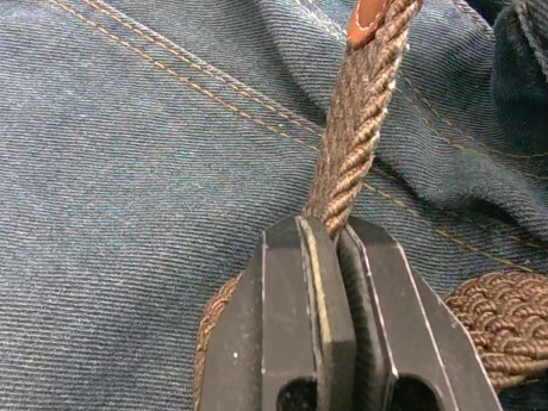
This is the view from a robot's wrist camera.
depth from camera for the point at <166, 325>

It's 4.1 inches away.

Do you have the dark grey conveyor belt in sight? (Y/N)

N

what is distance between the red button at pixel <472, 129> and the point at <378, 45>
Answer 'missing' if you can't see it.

missing

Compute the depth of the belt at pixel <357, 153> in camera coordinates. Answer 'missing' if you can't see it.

Roughly 3.2 inches from the viewpoint.

